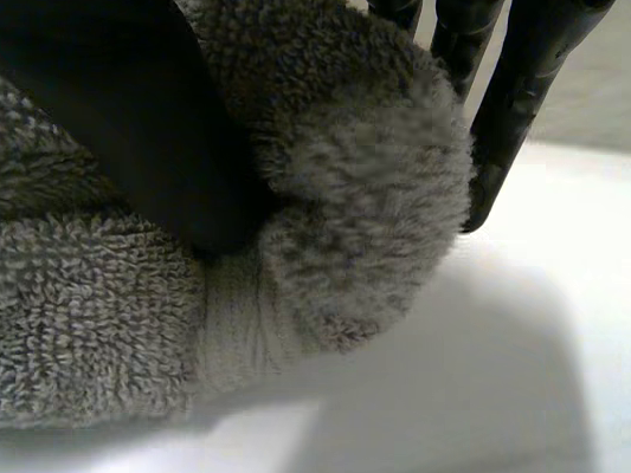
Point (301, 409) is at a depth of 31.0 centimeters.
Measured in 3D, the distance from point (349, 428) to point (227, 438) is 7.9 centimeters.
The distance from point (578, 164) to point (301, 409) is 36.1 centimeters.
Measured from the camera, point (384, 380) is 32.6 centimeters away.
